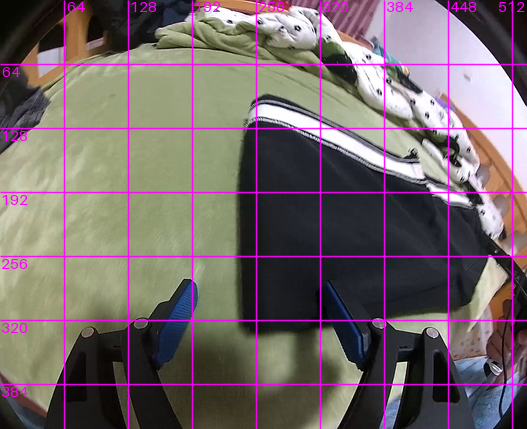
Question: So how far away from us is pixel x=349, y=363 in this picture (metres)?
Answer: 0.112

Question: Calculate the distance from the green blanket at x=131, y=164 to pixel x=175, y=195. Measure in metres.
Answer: 0.058

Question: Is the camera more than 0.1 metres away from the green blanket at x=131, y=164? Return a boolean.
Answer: True

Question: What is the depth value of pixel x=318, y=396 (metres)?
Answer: 0.095

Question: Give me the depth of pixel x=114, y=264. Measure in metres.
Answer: 0.104

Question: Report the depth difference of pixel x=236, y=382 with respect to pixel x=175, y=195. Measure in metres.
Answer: -0.053

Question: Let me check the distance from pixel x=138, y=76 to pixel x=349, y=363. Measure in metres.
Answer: 0.530

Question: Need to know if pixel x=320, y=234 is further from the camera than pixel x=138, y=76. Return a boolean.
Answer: False

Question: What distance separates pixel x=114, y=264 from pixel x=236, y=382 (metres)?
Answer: 0.103

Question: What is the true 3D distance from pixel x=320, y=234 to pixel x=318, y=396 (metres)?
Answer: 0.114

